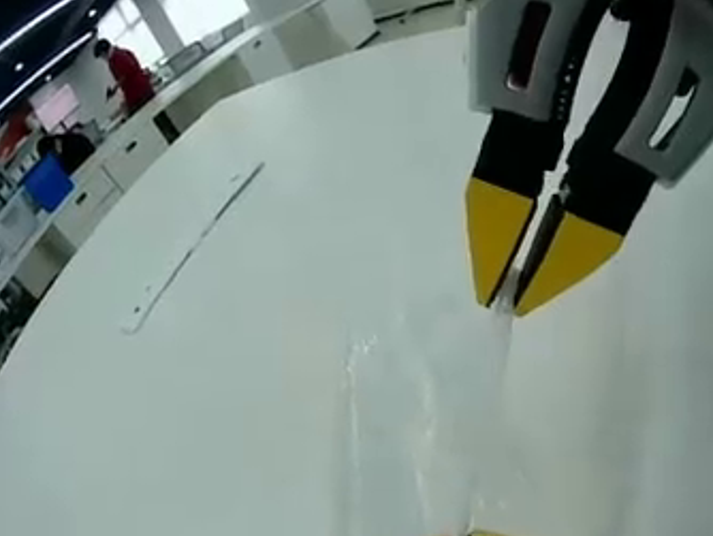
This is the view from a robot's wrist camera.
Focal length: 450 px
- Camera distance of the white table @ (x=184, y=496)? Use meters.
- 0.285 meters
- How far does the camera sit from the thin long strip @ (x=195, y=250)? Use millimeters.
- 550 millimeters
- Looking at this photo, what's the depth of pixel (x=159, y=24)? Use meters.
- 5.176 meters
